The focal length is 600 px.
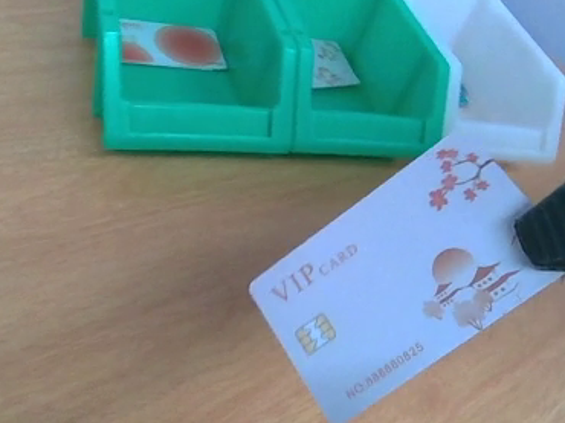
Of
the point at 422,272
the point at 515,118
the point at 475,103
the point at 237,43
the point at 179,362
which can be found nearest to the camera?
the point at 422,272

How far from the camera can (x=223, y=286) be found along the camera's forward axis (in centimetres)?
34.3

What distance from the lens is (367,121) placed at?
417 mm

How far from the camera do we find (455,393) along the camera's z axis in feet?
1.12

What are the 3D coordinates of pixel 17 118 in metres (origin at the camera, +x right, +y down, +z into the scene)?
(-0.168, -0.059, 0.383)

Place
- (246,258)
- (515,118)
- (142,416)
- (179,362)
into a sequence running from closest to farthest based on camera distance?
(142,416) < (179,362) < (246,258) < (515,118)

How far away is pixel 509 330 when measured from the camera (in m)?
0.39

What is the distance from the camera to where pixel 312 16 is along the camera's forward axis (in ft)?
1.73

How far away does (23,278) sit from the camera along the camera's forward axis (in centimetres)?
30.7

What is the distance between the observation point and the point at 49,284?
0.31 metres

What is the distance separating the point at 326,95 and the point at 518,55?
172 millimetres

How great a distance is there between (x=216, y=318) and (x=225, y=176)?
0.372 ft

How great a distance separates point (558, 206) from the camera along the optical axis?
0.16m

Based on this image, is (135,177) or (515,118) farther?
(515,118)

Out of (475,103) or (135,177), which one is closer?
(135,177)

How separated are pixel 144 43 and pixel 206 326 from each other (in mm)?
249

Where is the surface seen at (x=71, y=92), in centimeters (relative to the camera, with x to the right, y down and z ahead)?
(-14.5, -8.1, 41.4)

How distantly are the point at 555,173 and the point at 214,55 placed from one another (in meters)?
0.32

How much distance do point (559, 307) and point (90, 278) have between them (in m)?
0.32

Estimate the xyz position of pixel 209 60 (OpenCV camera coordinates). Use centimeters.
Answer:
(-5.7, -11.8, 47.8)

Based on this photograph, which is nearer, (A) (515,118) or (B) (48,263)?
(B) (48,263)

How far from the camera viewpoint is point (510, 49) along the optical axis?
0.53 meters
